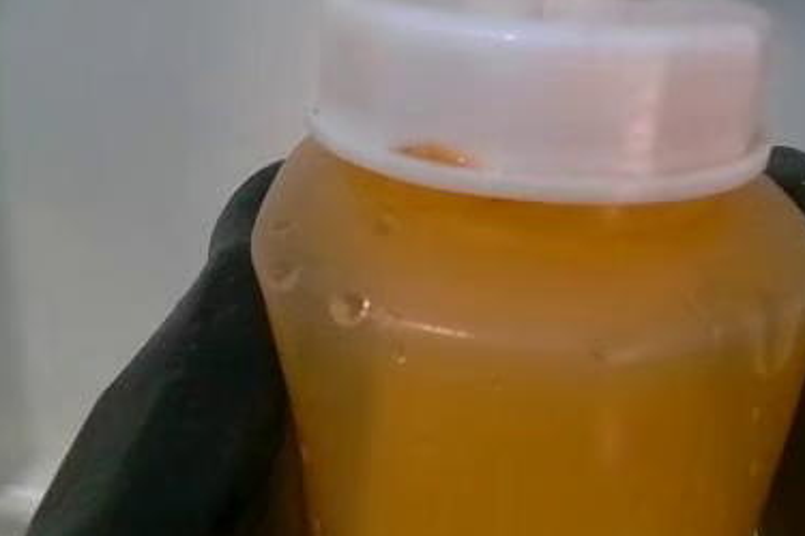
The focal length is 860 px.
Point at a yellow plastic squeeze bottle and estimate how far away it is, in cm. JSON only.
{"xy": [477, 187], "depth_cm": 5.8}
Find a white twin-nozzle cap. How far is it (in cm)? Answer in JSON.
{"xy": [544, 76], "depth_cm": 5.7}
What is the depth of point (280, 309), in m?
0.061
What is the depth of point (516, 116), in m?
0.058
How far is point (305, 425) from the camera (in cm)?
6.1
